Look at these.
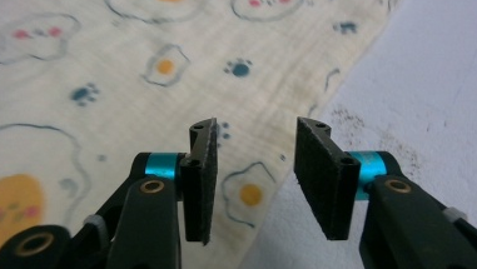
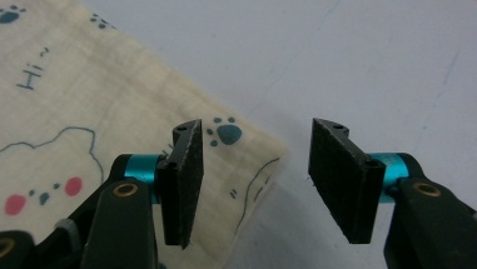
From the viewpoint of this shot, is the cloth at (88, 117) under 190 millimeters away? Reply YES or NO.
YES.
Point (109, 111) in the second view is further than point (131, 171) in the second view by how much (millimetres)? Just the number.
54
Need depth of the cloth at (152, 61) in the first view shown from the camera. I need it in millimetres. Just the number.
160
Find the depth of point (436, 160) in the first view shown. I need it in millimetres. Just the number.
131
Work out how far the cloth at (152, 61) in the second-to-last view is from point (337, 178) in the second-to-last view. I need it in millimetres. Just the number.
130
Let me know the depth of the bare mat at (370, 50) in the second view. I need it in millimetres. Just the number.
151
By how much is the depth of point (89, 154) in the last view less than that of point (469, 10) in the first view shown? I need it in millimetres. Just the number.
67
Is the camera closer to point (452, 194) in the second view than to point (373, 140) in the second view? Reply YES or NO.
YES.
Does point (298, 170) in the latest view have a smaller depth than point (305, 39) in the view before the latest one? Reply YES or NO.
YES.
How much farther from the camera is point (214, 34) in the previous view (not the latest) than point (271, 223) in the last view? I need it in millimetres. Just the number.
60
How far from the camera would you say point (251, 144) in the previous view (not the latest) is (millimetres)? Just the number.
134
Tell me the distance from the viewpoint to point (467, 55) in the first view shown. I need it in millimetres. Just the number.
165
